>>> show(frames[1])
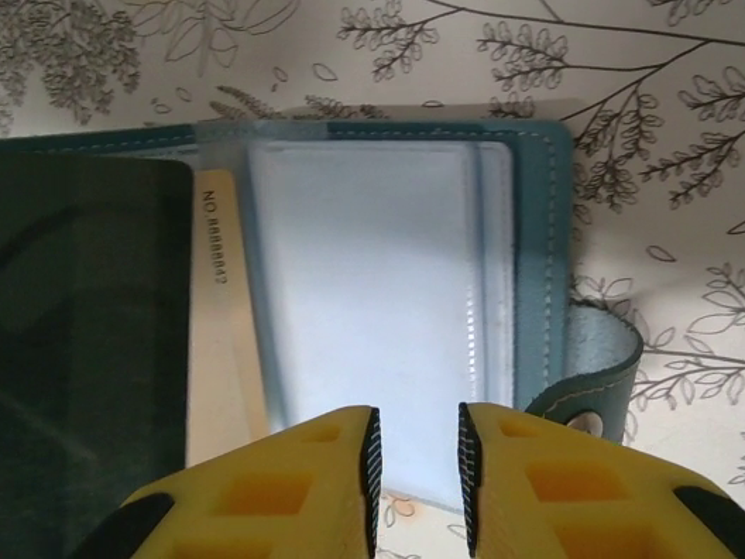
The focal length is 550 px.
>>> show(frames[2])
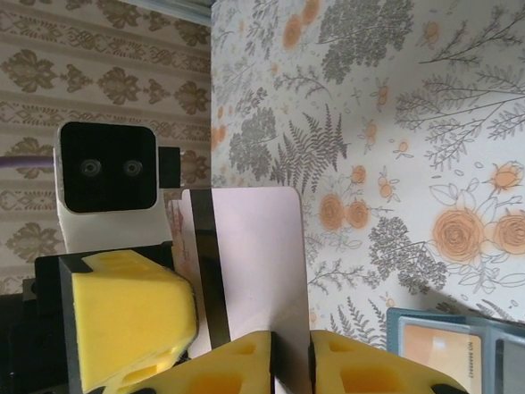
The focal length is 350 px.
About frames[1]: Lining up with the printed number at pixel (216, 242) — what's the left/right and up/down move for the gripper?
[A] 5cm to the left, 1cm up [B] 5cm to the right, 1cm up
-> [A] 5cm to the left, 1cm up
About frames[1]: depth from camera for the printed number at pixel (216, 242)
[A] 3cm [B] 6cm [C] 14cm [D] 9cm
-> [C] 14cm
